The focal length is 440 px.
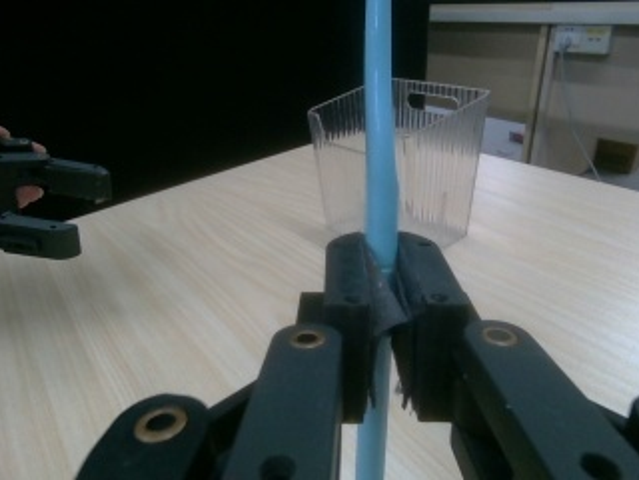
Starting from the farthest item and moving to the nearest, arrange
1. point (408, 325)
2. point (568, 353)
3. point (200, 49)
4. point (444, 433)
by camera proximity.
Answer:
point (200, 49), point (568, 353), point (444, 433), point (408, 325)

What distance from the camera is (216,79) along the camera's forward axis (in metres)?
0.854

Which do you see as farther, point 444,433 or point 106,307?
point 106,307

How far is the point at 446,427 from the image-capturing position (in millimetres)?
206

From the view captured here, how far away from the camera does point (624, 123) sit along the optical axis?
132.7cm

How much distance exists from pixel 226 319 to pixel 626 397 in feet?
0.763

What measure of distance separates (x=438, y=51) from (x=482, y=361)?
1881mm

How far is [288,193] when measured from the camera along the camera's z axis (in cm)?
46.0

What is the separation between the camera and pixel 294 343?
0.069 m

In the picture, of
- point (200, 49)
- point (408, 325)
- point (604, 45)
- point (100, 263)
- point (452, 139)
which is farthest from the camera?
point (604, 45)

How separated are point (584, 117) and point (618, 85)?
0.468 ft

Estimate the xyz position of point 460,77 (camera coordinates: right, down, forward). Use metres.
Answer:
(0.558, -0.644, 1.688)

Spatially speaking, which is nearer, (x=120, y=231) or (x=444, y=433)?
(x=444, y=433)

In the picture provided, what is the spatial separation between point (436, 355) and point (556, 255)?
0.291 metres

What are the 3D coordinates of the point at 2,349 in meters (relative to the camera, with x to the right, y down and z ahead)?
(-0.205, 0.071, 0.289)

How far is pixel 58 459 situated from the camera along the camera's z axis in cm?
21.5

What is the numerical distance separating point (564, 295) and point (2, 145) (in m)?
0.389

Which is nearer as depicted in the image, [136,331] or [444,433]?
[444,433]

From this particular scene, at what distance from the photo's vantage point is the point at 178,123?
0.835m

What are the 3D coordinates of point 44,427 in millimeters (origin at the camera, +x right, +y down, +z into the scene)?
(-143, 98, 232)

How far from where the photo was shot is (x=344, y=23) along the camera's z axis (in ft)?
3.275

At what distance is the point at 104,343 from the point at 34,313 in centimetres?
7.7

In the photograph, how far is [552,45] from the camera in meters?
1.379
